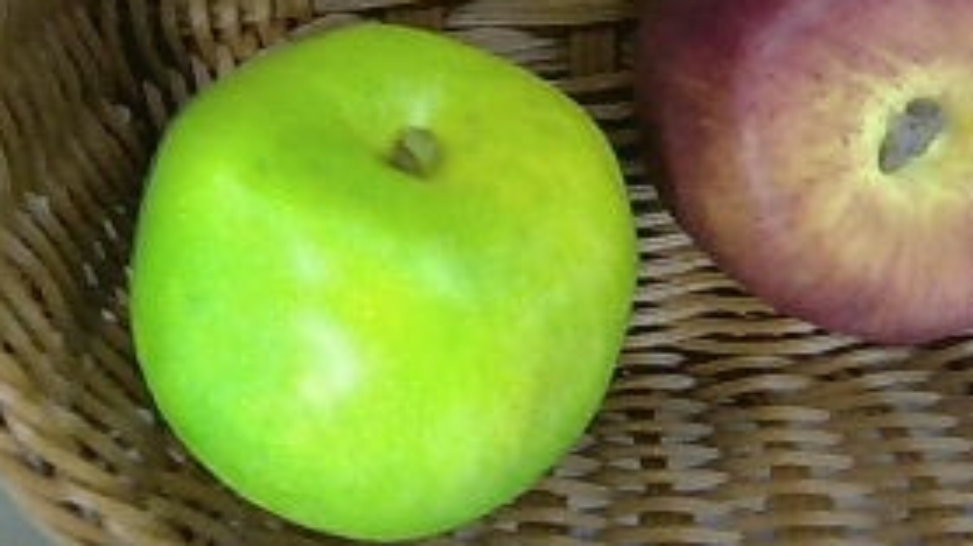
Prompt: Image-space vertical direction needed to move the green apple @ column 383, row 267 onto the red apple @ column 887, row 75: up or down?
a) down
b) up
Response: b

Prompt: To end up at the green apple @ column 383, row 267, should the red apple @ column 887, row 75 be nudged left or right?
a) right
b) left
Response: b

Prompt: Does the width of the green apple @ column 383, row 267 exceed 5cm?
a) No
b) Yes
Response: b

